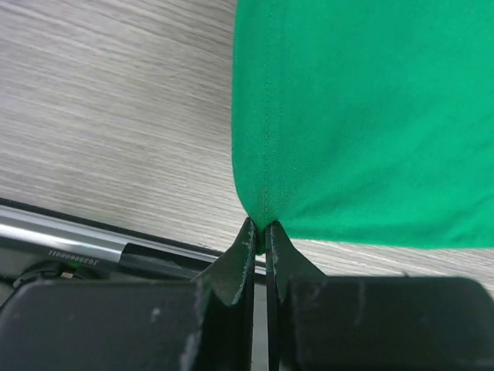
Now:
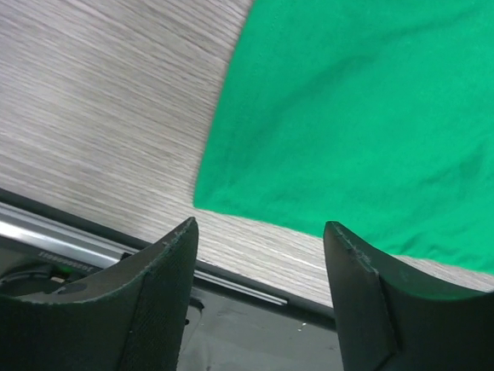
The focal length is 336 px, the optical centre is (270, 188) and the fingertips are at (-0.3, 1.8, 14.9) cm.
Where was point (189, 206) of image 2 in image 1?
[174, 195]
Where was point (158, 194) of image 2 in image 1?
[142, 187]
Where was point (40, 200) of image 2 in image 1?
[37, 205]
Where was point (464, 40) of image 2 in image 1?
out of view
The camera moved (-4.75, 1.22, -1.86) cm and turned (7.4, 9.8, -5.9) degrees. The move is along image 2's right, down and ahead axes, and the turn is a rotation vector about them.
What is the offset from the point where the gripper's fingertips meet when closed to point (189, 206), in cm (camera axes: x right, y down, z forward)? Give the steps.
In image 1: (174, 195)
Lens distortion: small
With the camera's turn undone = (174, 195) rotated by (-7.4, -9.8, 5.9) degrees = (104, 227)
Shift in x = 104 - 189 = -85 px
Pixels from centre = 104 - 270 = -166 px
Depth = (focal length × move right - pixels from centre × move ahead) / shift = (336 × (-4.75) - (-166) × (-1.86)) / (-85) = (-1596 - 308.76) / (-85) = -1904.76 / (-85) = 22.4 cm
Right of the camera = (x - centre x) × depth / focal length = (189 - 270) × 22.4 / 336 = -5.4 cm
Down from the camera = (y - centre y) × depth / focal length = (206 - 188) × 22.4 / 336 = 1.2 cm
Offset = (right, down, depth) - fingertips = (-5.4, 1.2, 22.4) - (-0.3, 1.8, 14.9) = (-5.1, -0.6, 7.5) cm
Between the fingers? no
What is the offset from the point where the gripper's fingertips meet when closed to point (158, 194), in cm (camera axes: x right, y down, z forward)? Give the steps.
In image 1: (142, 187)
Lens distortion: small
With the camera's turn undone = (142, 187) rotated by (-7.4, -9.8, 5.9) degrees = (68, 215)
Shift in x = 68 - 158 = -90 px
Pixels from centre = 68 - 270 = -202 px
Depth = (focal length × move right - pixels from centre × move ahead) / shift = (336 × (-4.75) - (-202) × (-1.86)) / (-90) = (-1596 - 375.72) / (-90) = -1971.72 / (-90) = 21.9 cm
Right of the camera = (x - centre x) × depth / focal length = (158 - 270) × 21.9 / 336 = -7.3 cm
Down from the camera = (y - centre y) × depth / focal length = (194 - 188) × 21.9 / 336 = 0.4 cm
Offset = (right, down, depth) - fingertips = (-7.3, 0.4, 21.9) - (-0.3, 1.8, 14.9) = (-7.0, -1.4, 7.0) cm
Between the fingers? no
